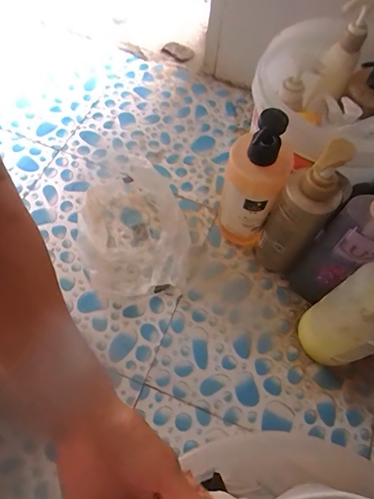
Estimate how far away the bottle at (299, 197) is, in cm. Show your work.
Edge pixels: (353, 144), (259, 262)
Actual size ≈ 19.6 cm
Size in the image = √((353 − 259)² + (262 − 144)²) = 151 px
Focal length ≈ 360 px
Distance from the camera = focal length × actual size ÷ size in the image = 360 × 19.6 ÷ 151 = 46.7 cm
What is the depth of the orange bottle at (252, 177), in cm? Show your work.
Edge pixels: (285, 113), (224, 235)
Actual size ≈ 18.9 cm
Size in the image = √((285 − 224)² + (235 − 113)²) = 136 px
Distance from the camera = focal length × actual size ÷ size in the image = 360 × 18.9 ÷ 136 = 50.0 cm
